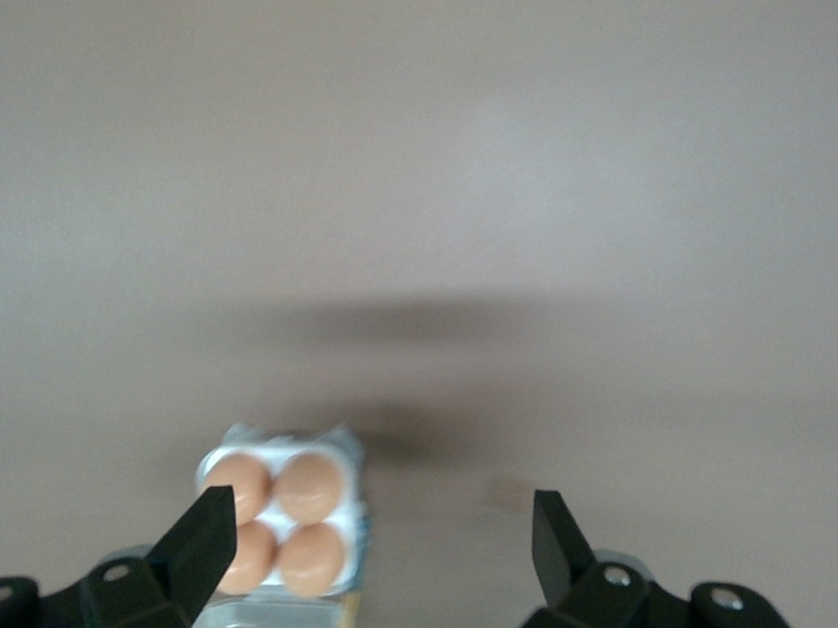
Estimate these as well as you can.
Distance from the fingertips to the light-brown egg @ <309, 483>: 15.7cm.
